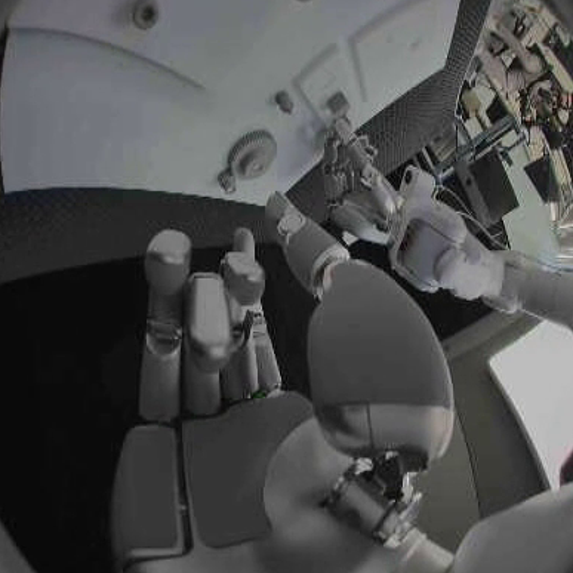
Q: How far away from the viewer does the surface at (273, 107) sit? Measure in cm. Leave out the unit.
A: 16.8
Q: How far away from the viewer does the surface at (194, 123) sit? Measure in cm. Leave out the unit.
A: 13.9
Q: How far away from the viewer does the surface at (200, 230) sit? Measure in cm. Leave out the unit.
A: 30.6
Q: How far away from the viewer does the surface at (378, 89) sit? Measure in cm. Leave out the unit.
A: 20.0
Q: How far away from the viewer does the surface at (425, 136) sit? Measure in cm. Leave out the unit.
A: 43.3
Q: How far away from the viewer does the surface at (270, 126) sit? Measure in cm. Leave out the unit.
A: 19.1
